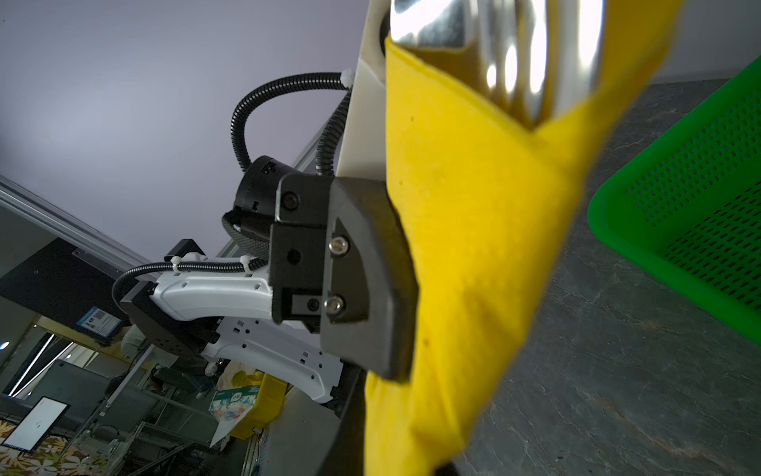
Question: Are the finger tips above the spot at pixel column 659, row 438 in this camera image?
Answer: Yes.

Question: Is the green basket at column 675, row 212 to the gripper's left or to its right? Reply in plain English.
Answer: Measured against the claw, the green basket lies right.

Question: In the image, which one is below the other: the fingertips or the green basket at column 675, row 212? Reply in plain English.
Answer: The fingertips appear below the green basket at column 675, row 212 in the image.

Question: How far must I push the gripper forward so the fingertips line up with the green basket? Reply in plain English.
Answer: To be level with the green basket, the gripper must still advance 24.3 cm.

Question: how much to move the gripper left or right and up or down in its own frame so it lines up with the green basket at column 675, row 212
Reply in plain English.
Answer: The sideways and vertical offset from the gripper's axis to the green basket at column 675, row 212 is 36.8 cm to the right and 4.6 cm down.

